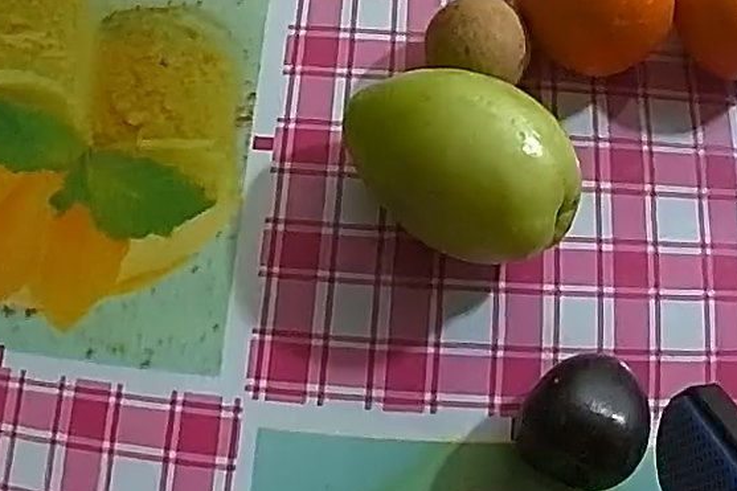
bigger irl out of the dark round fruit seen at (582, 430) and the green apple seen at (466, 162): the green apple
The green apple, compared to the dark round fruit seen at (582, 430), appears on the left side in the image.
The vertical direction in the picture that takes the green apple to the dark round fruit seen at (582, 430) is down.
